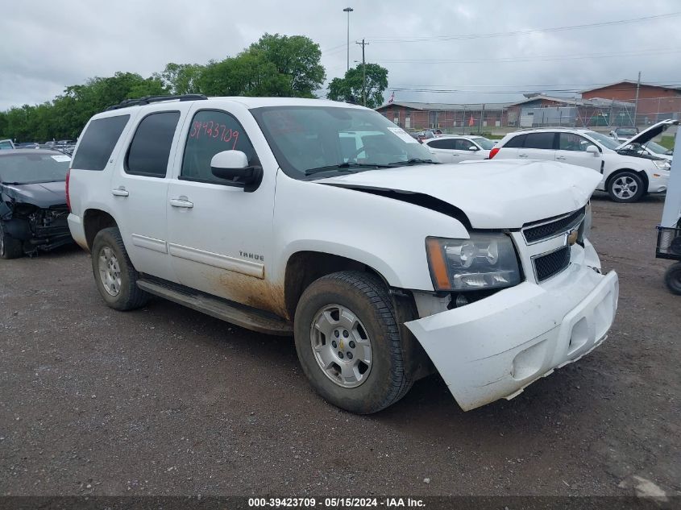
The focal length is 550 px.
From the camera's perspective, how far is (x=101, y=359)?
4.30m

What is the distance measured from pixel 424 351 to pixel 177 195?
231cm

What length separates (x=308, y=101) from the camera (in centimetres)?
438

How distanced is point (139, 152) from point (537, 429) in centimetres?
385

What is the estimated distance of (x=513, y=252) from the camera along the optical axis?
286cm

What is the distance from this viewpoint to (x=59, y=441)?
10.4 feet

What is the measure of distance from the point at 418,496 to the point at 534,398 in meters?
1.24

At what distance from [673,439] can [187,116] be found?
393 centimetres

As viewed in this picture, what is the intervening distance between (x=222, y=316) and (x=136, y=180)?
1.55 meters

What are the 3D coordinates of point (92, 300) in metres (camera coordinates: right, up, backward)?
(-2.68, -0.49, -5.92)

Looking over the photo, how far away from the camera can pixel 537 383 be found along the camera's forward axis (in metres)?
3.66

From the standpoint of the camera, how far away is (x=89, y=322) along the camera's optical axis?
516cm

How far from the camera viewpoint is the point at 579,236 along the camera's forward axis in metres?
3.64

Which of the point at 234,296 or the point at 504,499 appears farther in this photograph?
the point at 234,296

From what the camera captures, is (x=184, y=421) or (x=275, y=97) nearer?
(x=184, y=421)

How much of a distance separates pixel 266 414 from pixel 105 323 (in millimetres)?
2481

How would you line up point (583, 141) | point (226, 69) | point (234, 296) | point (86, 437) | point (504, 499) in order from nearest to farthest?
point (504, 499)
point (86, 437)
point (234, 296)
point (583, 141)
point (226, 69)

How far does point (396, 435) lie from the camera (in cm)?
312

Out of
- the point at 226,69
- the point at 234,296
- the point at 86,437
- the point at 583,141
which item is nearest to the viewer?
the point at 86,437

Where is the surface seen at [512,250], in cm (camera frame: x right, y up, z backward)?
(89, 2, -285)

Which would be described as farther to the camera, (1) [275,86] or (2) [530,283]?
(1) [275,86]

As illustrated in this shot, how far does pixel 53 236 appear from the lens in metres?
8.21

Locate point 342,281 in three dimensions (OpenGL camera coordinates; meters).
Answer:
(0.01, -0.15, -3.14)
